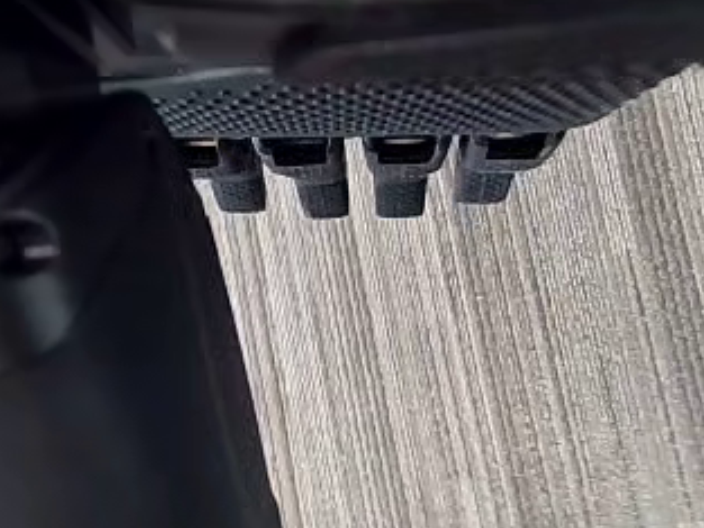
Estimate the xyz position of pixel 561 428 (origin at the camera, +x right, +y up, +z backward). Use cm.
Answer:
(17.4, -13.7, -56.2)

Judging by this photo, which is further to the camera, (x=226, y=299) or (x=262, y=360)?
(x=262, y=360)

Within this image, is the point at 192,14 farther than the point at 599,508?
No

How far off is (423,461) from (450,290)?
0.504 ft

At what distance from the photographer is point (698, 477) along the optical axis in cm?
52.7

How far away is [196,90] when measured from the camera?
0.06 metres

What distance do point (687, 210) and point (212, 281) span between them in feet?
1.85

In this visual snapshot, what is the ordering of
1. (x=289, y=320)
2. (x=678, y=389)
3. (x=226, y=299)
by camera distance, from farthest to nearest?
(x=289, y=320) → (x=678, y=389) → (x=226, y=299)

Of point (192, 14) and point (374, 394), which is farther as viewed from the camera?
point (374, 394)

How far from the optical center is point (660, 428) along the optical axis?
1.768 feet

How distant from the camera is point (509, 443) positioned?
573 mm

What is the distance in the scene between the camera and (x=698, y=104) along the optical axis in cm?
55.6

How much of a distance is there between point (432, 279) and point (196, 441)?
56.3 cm

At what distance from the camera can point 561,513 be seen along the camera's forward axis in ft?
1.82

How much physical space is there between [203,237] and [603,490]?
56.4 cm

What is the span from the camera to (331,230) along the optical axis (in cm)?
64.4

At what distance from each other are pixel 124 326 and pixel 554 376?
1.840ft

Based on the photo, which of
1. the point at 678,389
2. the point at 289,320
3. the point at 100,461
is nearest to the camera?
the point at 100,461

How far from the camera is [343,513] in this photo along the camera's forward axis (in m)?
0.61

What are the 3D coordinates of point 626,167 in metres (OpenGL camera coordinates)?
(0.225, 0.078, -0.568)

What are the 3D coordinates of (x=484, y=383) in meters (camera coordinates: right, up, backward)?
(0.116, -0.104, -0.586)

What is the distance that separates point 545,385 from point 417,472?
0.14 meters

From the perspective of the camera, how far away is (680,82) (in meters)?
0.56
